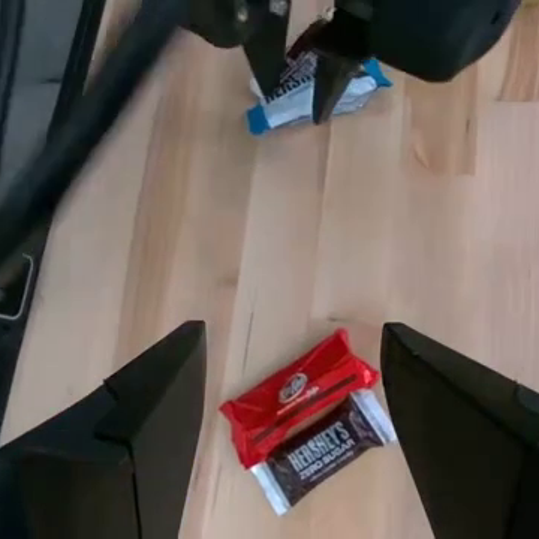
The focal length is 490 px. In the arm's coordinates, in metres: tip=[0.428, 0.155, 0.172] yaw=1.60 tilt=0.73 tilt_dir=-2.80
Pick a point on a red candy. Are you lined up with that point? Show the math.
Red candy: pixel (313, 384)
Going straight down, the gripper lands at: (361, 398)
Gap right in the image ≈ -0.023 m
Gap up in the image ≈ 0.008 m
Image right, in the arm's axes = (cos(yaw), sin(yaw)) = (cos(1.60), sin(1.60)) = (-0.029, 1.000)
Image up, in the arm's axes = (-sin(yaw), cos(yaw)) = (-1.000, -0.029)
Move = gap right × image right + gap up × image up = -0.023 × (-0.029, 1.000) + 0.008 × (-1.000, -0.029) = (-0.007, -0.023) m
Target = tip + move = (0.428, 0.155) + (-0.007, -0.023) = (0.421, 0.132) m
Length of the move = √((-0.007)² + (-0.023)²) = 0.024 m
Lined up (within 0.02 m)? 0.024 ≥ 0.02, so no
